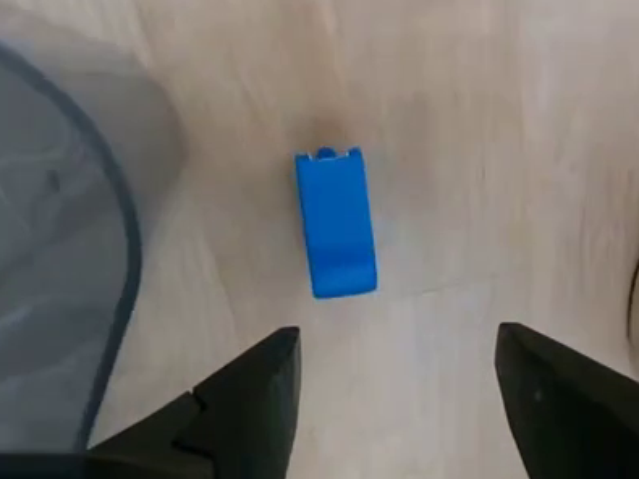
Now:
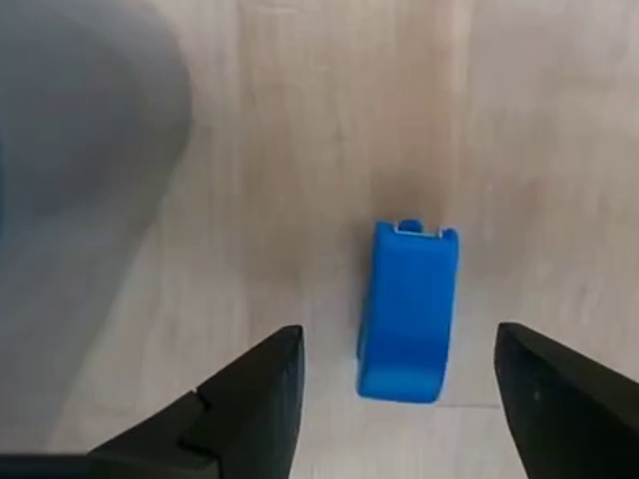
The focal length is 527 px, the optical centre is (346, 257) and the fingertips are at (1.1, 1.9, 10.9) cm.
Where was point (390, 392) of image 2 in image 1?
[339, 290]
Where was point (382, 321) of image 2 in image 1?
[317, 236]
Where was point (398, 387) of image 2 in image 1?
[344, 285]
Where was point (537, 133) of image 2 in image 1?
[408, 51]
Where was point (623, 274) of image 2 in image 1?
[511, 153]
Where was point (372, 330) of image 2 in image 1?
[311, 245]
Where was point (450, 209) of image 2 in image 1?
[351, 131]
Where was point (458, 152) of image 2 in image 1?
[345, 82]
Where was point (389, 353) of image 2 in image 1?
[330, 261]
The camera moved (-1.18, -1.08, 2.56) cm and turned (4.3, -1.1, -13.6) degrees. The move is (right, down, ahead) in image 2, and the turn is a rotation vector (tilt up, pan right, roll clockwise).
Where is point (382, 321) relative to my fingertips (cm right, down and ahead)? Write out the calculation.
In image 1: (317, 236)
Lens distortion: small
Corrected for the turn = (317, 236) rotated by (-4.3, 1.1, 13.6) degrees = (328, 270)
Shift in x = 328 - 382 = -54 px
Pixels from centre = 328 - 346 = -18 px
Depth = (focal length * move right - pixels from centre * move ahead) / shift = (527 * (-1.18) - (-18) * 2.56) / (-54) = (-621.86 - (-46.08)) / (-54) = -575.78 / (-54) = 10.7 cm
Right of the camera = (x - centre x) * depth / focal length = (382 - 346) * 10.7 / 527 = 0.7 cm
Down from the camera = (y - centre y) * depth / focal length = (321 - 257) * 10.7 / 527 = 1.3 cm
From the fingertips = (right, down, depth) - fingertips = (0.7, 1.3, 10.7) - (1.1, 1.9, 10.9) = (-0.4, -0.6, -0.2) cm
Is that point where the fingertips would close? yes
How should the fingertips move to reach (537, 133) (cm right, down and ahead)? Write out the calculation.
In image 1: (408, 51)
Lens distortion: small
Corrected for the turn = (408, 51) rotated by (-4.3, 1.1, 13.6) degrees = (458, 115)
Shift in x = 458 - 537 = -79 px
Pixels from centre = 458 - 346 = 112 px
Depth = (focal length * move right - pixels from centre * move ahead) / shift = (527 * (-1.18) - 112 * 2.56) / (-79) = (-621.86 - 286.72) / (-79) = -908.58 / (-79) = 11.5 cm
Right of the camera = (x - centre x) * depth / focal length = (537 - 346) * 11.5 / 527 = 4.2 cm
Down from the camera = (y - centre y) * depth / focal length = (133 - 257) * 11.5 / 527 = -2.7 cm
From the fingertips = (right, down, depth) - fingertips = (4.2, -2.7, 11.5) - (1.1, 1.9, 10.9) = (3.1, -4.6, 0.6) cm
Is that point where the fingertips would close? no
